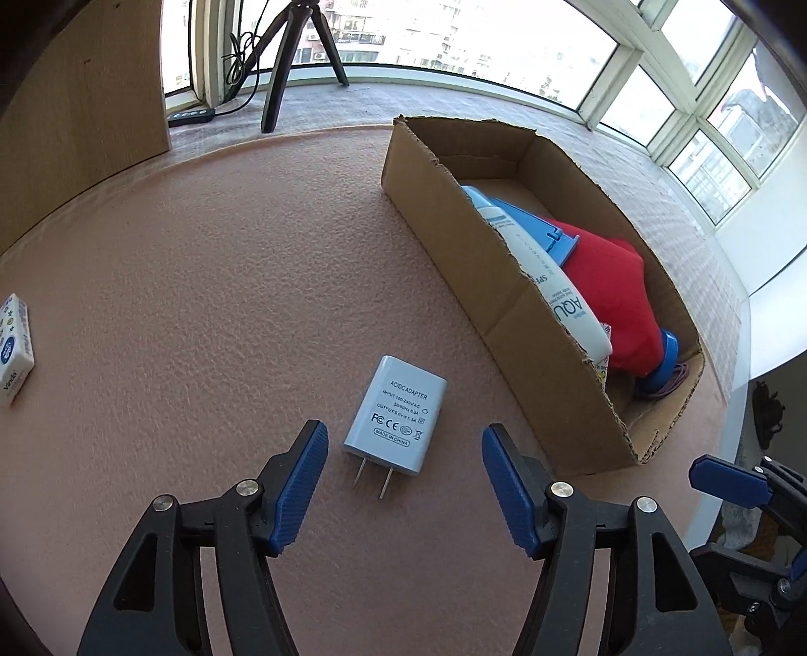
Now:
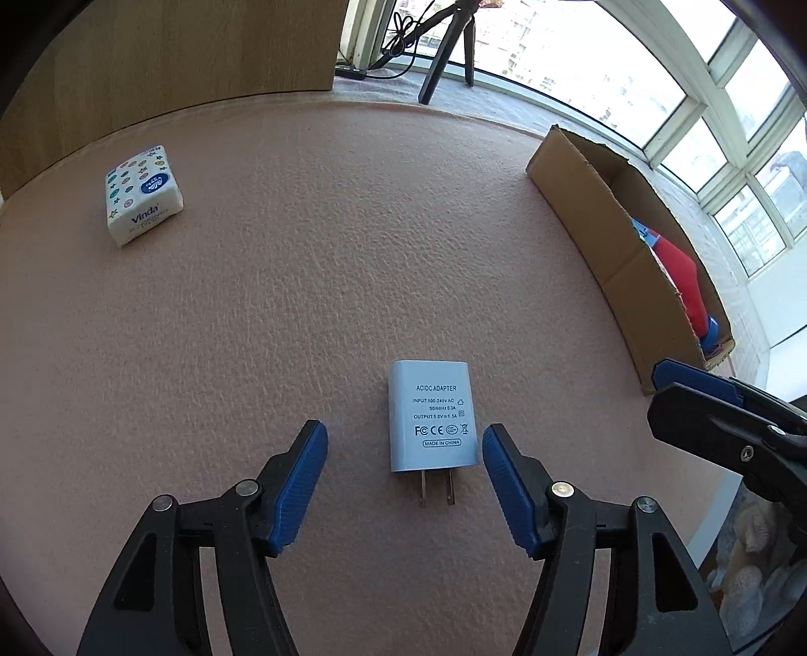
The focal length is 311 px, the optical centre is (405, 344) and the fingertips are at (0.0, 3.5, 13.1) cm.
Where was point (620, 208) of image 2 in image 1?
[490, 225]
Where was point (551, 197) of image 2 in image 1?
[409, 217]
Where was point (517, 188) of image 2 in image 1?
[359, 219]
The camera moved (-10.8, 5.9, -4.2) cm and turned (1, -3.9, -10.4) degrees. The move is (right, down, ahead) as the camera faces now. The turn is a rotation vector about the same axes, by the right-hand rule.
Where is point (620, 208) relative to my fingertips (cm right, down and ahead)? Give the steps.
Match in image 1: (490, 225)
Lens distortion: too large to triangulate
Depth by eye ≈ 18.3 cm
Right of the camera ≈ 16.9 cm
Down from the camera ≈ -10.7 cm
From the fingertips = (right, down, depth) - fingertips = (16.9, -10.7, 18.3) - (0.0, 3.5, 13.1) = (16.9, -14.2, 5.2) cm
Between the fingers? no
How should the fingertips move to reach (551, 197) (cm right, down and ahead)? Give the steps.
Match in image 1: (409, 217)
Lens distortion: too large to triangulate
Depth by eye ≈ 25.4 cm
Right of the camera ≈ 14.2 cm
Down from the camera ≈ -14.3 cm
From the fingertips = (right, down, depth) - fingertips = (14.2, -14.3, 25.4) - (0.0, 3.5, 13.1) = (14.2, -17.8, 12.3) cm
Between the fingers? no
